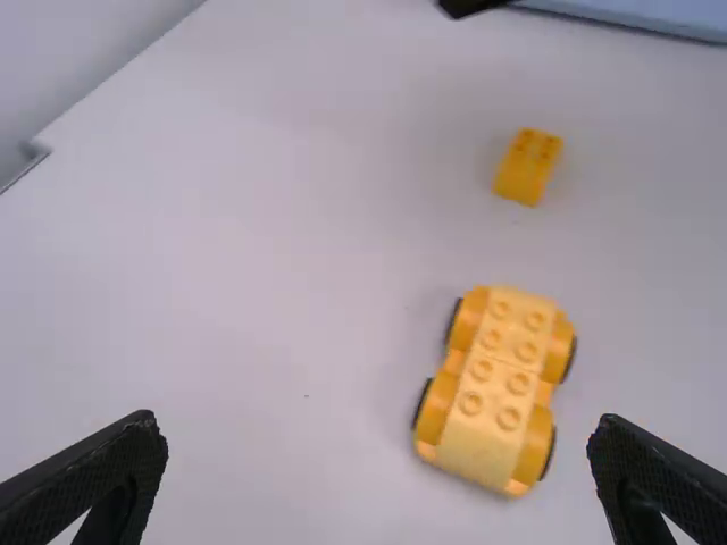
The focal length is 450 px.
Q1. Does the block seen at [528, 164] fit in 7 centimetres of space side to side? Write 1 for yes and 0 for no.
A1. 1

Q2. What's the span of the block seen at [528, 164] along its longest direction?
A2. It's about 5.2 centimetres long.

